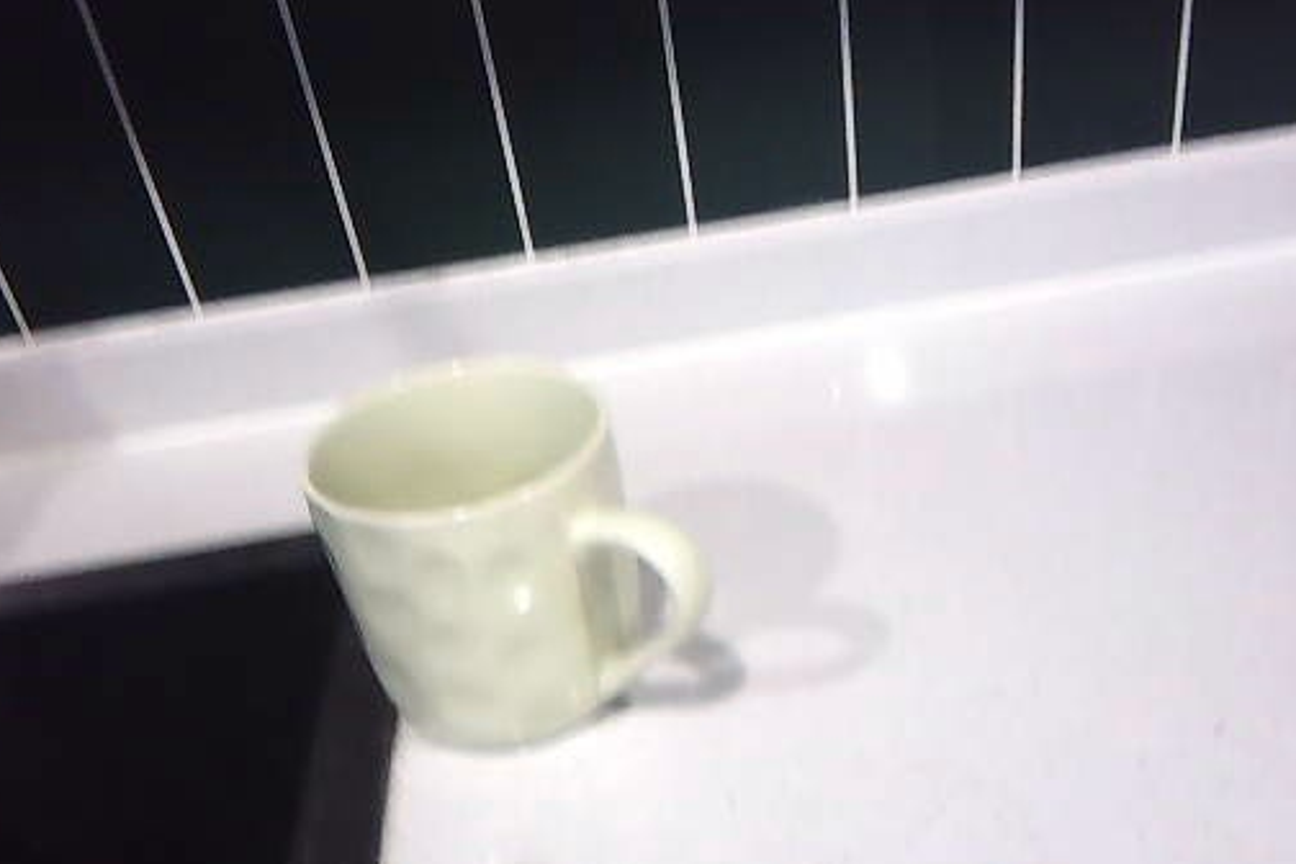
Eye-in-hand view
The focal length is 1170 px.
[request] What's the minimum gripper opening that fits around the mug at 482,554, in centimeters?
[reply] 8.6 centimeters.
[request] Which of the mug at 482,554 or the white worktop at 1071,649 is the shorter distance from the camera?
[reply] The mug.
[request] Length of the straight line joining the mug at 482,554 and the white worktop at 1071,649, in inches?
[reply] 7.1 inches.
